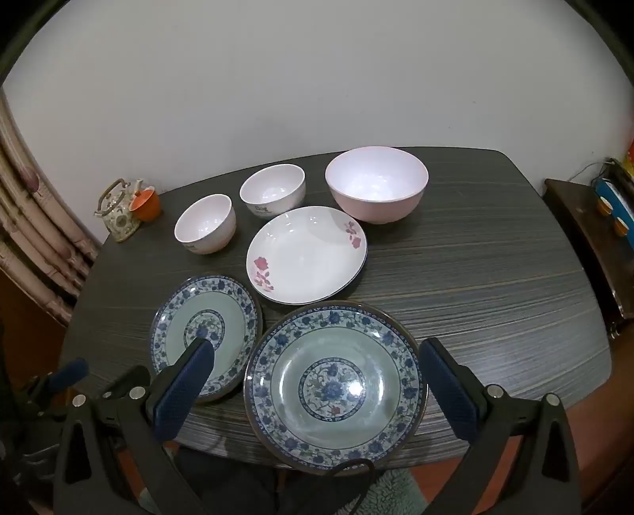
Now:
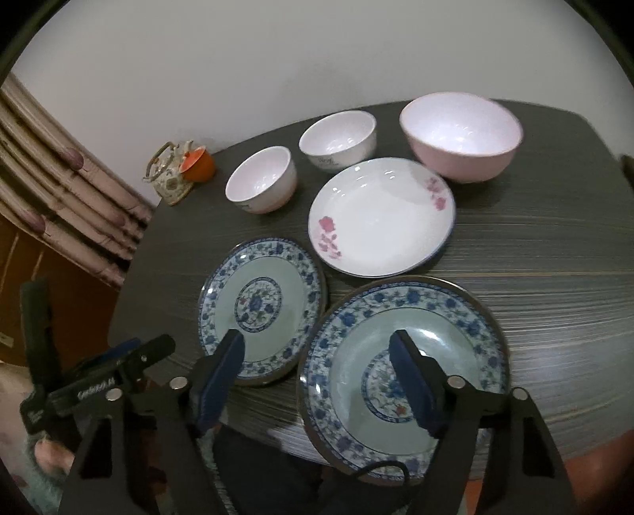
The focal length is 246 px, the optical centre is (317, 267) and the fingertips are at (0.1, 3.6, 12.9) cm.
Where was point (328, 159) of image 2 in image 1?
[263, 207]
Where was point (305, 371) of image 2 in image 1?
[250, 384]
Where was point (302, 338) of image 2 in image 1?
[244, 358]
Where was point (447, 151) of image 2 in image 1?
[361, 200]
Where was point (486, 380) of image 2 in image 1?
[405, 378]
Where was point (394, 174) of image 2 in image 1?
[318, 220]
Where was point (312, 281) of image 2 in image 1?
[250, 311]
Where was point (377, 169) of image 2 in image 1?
[303, 216]
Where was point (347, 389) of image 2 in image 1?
[287, 397]
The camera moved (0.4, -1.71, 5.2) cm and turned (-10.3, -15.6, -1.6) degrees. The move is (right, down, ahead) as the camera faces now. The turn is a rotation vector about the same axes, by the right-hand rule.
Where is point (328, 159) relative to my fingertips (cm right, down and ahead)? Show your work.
In image 1: (263, 207)
Lens distortion: small
Without the rotation = (263, 207) rotated by (10.3, 15.6, 1.6) degrees = (332, 158)
Disparity in x = 332 - 328 = 4 px, too small to triangulate
Depth by eye ≈ 28.4 cm
Right of the camera ≈ 1.4 cm
Down from the camera ≈ -13.5 cm
Offset = (right, down, depth) - fingertips = (1.4, -13.5, 28.4) - (0.1, 3.6, 12.9) = (1.3, -17.1, 15.5) cm
Between the fingers? no
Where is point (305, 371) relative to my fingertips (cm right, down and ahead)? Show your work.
In image 1: (250, 384)
Lens distortion: too large to triangulate
Depth by eye ≈ 21.3 cm
Right of the camera ≈ -1.1 cm
Down from the camera ≈ 9.7 cm
Offset = (right, down, depth) - fingertips = (-1.1, 9.7, 21.3) - (0.1, 3.6, 12.9) = (-1.2, 6.1, 8.4) cm
Between the fingers? no
